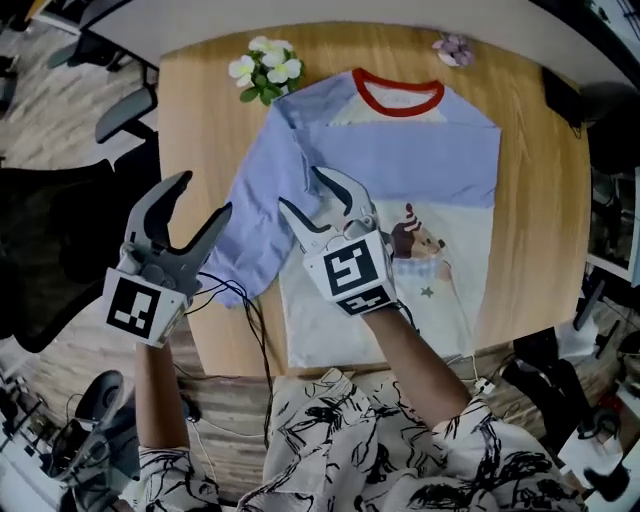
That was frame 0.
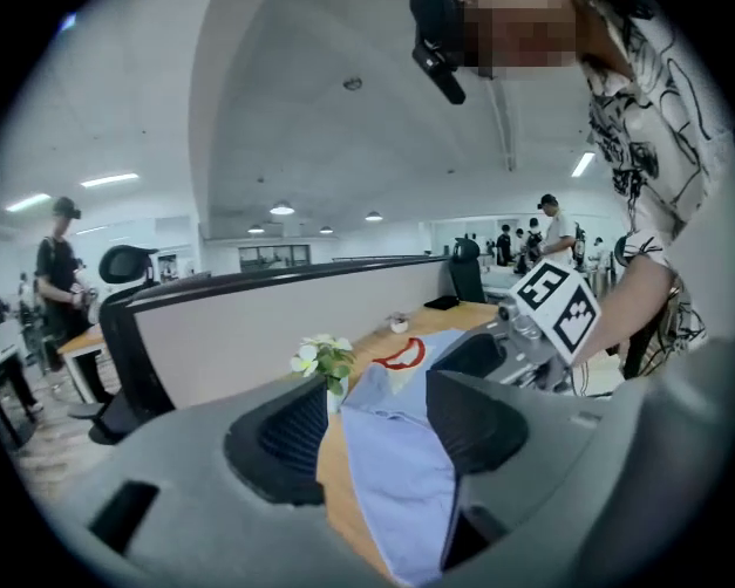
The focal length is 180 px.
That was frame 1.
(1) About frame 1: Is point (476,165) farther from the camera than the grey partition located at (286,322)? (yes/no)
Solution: Yes.
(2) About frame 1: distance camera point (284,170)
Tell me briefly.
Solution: 12.0 ft, roughly.
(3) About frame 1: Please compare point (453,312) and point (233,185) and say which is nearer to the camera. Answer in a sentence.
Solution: Pretty sure it's point (453,312).
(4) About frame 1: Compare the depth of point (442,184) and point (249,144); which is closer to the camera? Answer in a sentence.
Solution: It's point (249,144).
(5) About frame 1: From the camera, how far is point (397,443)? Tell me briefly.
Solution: 0.7 ft from the camera.
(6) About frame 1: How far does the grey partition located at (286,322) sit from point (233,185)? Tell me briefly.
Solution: Close to 18.1 ft.
